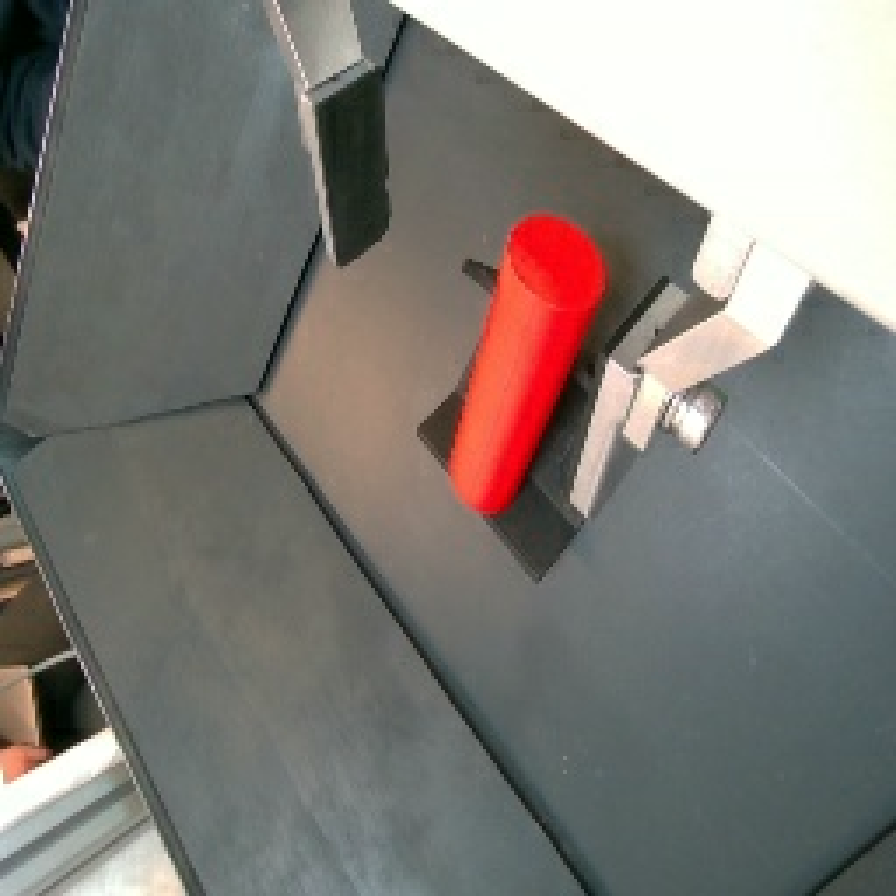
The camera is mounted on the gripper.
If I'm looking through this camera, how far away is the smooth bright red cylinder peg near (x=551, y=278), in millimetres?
256 millimetres
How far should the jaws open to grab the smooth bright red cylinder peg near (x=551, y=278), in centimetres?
4.9 centimetres
